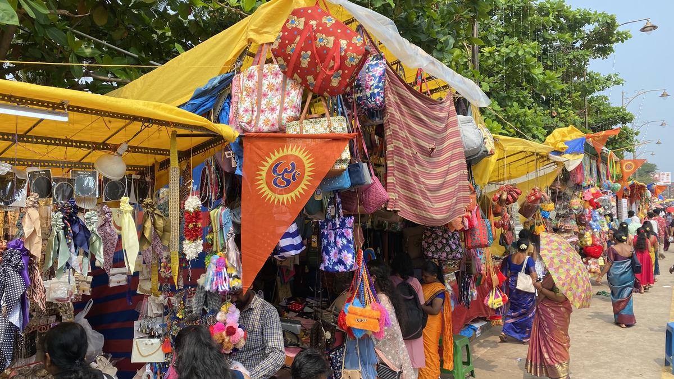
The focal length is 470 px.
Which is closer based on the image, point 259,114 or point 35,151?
point 259,114

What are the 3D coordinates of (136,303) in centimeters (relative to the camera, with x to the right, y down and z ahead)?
(-205, 117, 484)

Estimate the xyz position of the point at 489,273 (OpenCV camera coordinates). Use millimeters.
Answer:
(2073, 1145, 6426)

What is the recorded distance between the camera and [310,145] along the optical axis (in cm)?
315

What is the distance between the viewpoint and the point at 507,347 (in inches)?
297

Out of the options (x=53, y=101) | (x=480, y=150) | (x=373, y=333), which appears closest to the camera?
(x=53, y=101)

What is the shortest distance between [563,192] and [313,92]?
8955mm

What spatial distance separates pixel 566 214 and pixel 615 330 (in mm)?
2718

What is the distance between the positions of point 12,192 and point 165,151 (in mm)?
1388

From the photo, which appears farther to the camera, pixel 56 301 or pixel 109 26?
pixel 109 26

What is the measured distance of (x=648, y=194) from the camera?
20906 mm

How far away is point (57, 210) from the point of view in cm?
297

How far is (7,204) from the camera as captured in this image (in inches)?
121

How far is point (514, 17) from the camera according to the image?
12898 millimetres

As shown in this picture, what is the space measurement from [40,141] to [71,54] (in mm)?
2257

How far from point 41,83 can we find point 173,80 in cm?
343

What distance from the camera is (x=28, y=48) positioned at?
20.2 feet

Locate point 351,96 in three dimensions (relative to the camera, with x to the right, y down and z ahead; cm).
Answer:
(12, -78, 393)

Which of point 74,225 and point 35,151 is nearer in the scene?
point 74,225

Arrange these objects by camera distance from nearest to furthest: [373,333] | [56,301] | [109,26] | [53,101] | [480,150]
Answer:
[53,101]
[56,301]
[373,333]
[480,150]
[109,26]

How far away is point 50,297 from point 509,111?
34.1 ft

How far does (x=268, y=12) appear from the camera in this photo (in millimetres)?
3717

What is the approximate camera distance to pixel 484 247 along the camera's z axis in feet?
18.3
